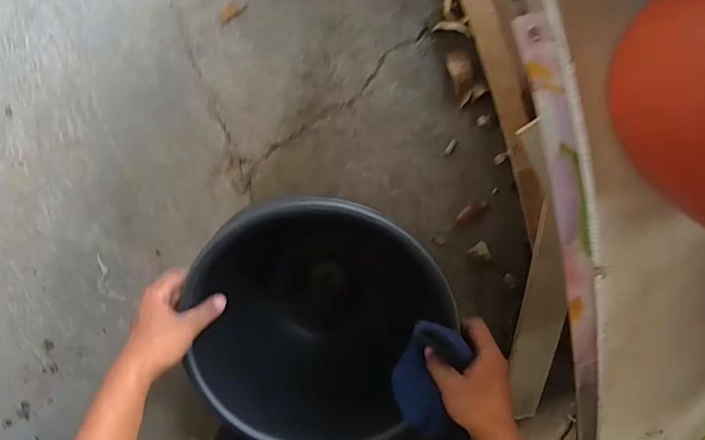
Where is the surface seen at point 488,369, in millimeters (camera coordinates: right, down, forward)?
(135, 146, 452)

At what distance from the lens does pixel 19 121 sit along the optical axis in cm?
74.7

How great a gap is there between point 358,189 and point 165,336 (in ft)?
1.589

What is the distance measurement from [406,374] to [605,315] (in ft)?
0.764

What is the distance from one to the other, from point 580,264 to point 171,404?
839 millimetres

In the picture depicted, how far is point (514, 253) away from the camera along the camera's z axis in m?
0.971

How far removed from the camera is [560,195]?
48.5 cm

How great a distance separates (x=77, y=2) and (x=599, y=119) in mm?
852

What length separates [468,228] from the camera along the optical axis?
948 mm

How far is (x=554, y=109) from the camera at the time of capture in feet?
1.479

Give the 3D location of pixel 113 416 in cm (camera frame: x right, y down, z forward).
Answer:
(-21.9, 17.9, 38.1)

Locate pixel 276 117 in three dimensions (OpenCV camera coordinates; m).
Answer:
(-0.132, -0.179, 0.829)

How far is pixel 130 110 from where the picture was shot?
2.568ft

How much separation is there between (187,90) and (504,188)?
0.626 metres

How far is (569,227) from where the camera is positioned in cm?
48.4

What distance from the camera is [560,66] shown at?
1.375 feet

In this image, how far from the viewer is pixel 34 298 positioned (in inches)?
32.49
